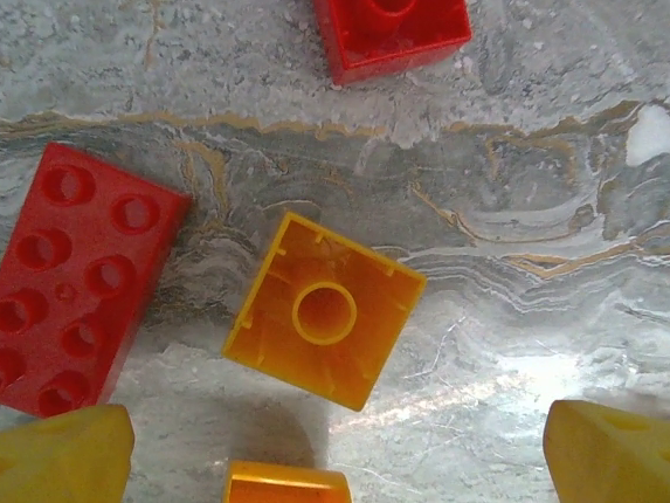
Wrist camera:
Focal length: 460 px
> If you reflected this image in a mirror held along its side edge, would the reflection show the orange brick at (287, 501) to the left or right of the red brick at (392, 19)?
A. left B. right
B. right
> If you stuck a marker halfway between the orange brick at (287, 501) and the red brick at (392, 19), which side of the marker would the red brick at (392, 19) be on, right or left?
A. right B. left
A. right
